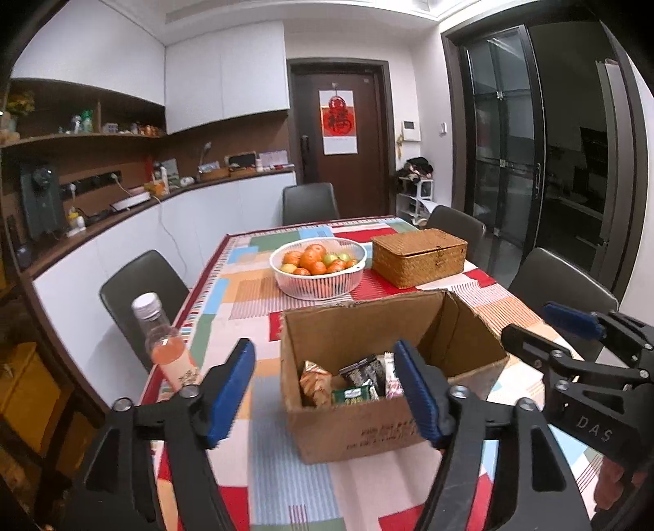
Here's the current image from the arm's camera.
Which is farther from the spot the photo was taken from, the brown cardboard box at (360,433) or pixel (145,142)? Reply in plain English. My answer is pixel (145,142).
Give me the depth of pixel (474,159). Reply in plain English. 1.51 m or so.
How far back is pixel (249,146) relative to pixel (507,129), as seen by the camera? Reply in plain English. Around 0.79 m deeper.
In this image, is pixel (248,200) over 2.9 m away from the camera? (Y/N) N
Which object lies further away from the lens, pixel (446,144) or pixel (364,222)? Reply in plain English. Pixel (446,144) is further away.
